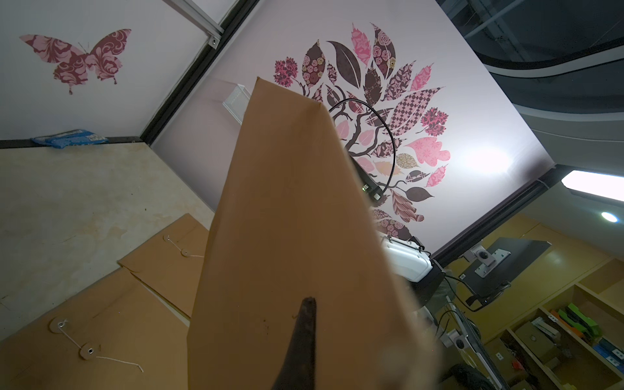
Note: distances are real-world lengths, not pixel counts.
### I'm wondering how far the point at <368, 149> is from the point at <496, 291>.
approx 51.2 cm

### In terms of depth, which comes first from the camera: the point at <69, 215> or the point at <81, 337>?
Should be the point at <81, 337>.

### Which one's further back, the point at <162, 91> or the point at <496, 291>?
The more distant is the point at <162, 91>.

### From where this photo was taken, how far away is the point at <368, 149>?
Looks like 74.2 cm.

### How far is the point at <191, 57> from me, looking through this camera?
The point at <191, 57> sits about 68.3 cm away.

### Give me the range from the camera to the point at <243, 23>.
Roughly 69.2 cm.

